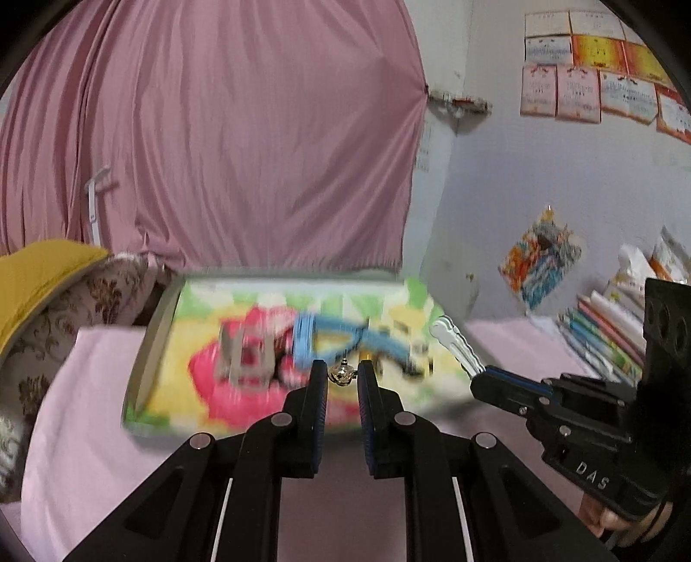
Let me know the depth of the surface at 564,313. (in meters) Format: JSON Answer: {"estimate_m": 0.429}
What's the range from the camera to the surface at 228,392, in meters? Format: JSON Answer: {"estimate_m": 0.201}
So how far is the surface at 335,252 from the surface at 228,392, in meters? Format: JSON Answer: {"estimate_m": 1.106}
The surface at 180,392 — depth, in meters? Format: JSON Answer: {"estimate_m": 0.186}
